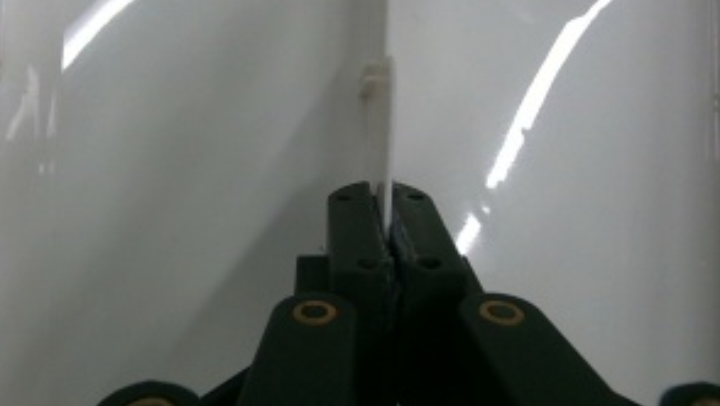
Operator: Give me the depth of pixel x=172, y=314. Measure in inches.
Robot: 5 in
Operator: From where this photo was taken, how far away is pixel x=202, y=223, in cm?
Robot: 13 cm
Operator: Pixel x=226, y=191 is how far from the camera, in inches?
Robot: 5 in
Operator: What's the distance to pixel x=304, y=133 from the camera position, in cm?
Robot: 13 cm
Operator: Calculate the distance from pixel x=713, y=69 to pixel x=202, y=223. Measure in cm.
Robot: 13 cm
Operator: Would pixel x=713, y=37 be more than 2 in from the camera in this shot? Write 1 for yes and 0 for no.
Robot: 1
